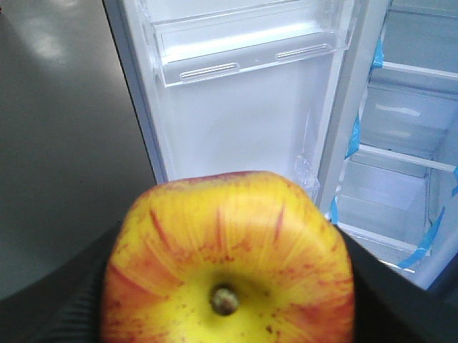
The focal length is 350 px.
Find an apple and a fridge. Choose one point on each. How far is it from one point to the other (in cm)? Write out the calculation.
Apple: at (229, 264), depth ≈ 8.4 cm
Fridge: at (400, 172), depth ≈ 130.1 cm
Offset across the image ≈ 63.0 cm
Depth offset = 130.1 − 8.4 = 121.7 cm
Distance = √(offset across the image² + depth offset²) = √(63.0² + 121.7²) = 137.0 cm
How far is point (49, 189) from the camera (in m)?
1.260
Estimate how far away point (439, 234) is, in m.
1.011
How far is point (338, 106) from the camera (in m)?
0.700
